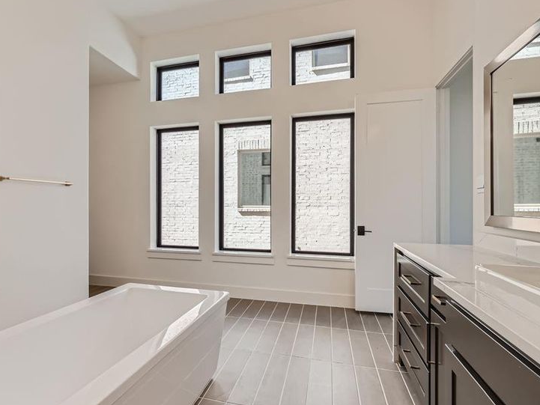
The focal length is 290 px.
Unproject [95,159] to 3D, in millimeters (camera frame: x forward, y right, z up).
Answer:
(3875, -2426, 589)

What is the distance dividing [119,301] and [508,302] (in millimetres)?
1970

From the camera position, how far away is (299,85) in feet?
10.9

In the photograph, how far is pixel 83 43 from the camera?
2759 mm

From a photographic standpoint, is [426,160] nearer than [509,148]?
No

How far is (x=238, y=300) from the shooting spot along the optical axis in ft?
11.0

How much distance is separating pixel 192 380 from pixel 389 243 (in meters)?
2.24

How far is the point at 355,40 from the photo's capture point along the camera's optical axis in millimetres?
3190

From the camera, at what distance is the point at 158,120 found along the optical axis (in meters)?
3.70

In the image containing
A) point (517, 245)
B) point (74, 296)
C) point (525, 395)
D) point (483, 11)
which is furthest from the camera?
point (74, 296)

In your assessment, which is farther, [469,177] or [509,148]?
[469,177]

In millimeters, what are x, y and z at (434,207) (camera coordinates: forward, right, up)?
(2857, 1565, -53)

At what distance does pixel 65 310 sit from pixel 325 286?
247 cm

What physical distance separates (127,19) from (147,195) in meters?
2.15

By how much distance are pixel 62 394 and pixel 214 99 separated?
3128mm

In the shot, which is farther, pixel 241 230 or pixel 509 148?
pixel 241 230

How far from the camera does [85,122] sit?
2722 mm

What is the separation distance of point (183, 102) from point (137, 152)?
0.90 meters

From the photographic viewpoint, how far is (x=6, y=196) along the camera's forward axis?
2.00 m

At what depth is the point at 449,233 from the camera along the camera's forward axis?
2900 millimetres

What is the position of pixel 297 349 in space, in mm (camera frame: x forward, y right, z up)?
(2253, 211, -1149)

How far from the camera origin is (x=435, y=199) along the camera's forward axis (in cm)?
286

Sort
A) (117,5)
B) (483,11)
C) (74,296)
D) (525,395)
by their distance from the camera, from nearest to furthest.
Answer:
1. (525,395)
2. (483,11)
3. (74,296)
4. (117,5)
